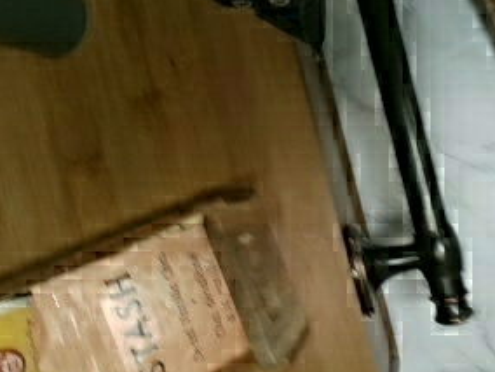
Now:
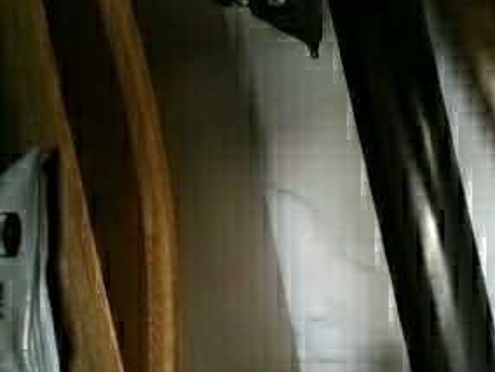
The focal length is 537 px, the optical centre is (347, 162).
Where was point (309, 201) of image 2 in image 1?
hidden
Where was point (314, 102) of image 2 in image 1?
[420, 74]
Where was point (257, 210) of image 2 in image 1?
hidden
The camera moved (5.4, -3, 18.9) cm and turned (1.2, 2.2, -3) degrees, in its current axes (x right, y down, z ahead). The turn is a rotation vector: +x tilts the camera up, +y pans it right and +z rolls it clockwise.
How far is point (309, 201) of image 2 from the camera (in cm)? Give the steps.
Same point in image 1: hidden, so can't triangulate
Estimated depth: about 20.8 cm
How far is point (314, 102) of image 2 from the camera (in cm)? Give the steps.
Same point in image 1: (420, 74)
Lens distortion: small
With the camera's turn undone = (420, 74) rotated by (-1.2, -2.2, 3) degrees = (403, 89)
Shift in x = 403 - 314 = 89 px
Pixels from centre = 403 - 347 = 56 px
Depth = (focal length * move right - pixels from centre * move ahead) / shift = (537 * 5.4 - 56 * 18.9) / 89 = (2899.8 - 1058.4) / 89 = 1841.4 / 89 = 20.7 cm
